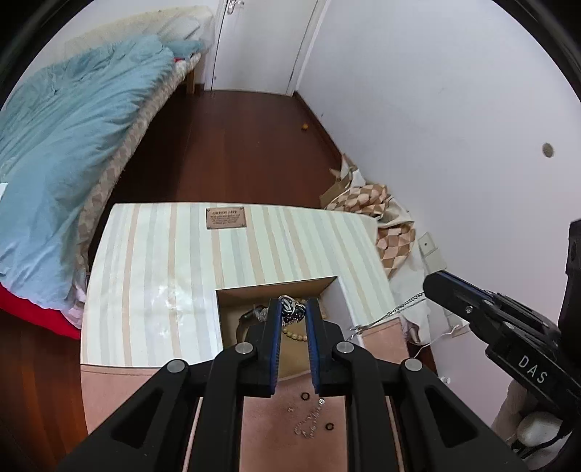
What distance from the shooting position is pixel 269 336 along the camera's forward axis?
8.9 centimetres

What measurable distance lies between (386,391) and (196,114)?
6.175 feet

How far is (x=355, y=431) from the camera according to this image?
0.141ft

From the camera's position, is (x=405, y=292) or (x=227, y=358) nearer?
(x=227, y=358)

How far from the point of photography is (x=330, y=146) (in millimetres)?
1476

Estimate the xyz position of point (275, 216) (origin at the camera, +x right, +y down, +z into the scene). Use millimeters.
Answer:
(-33, -59, 438)

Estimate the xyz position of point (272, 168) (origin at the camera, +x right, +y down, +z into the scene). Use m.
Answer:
(-0.114, -0.446, 1.227)

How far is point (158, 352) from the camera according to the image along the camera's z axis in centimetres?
24.9

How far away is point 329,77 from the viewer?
53.07 inches

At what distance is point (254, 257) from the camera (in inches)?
14.84

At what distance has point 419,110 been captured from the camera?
72.1cm

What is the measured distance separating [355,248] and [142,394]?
44.3 centimetres

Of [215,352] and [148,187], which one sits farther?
[148,187]

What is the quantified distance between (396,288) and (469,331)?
1.169 ft

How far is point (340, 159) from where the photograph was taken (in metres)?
1.388

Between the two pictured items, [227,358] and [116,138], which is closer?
[227,358]

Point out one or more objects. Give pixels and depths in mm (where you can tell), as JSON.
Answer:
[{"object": "wooden bead bracelet", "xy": [296, 336]}, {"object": "silver bracelet", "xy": [291, 313]}, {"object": "jewelled chain", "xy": [311, 423]}, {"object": "striped cloth", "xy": [163, 261], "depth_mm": 324}, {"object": "black band", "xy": [247, 320]}, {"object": "blue duvet", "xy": [65, 153]}]

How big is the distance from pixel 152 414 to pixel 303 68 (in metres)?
2.504
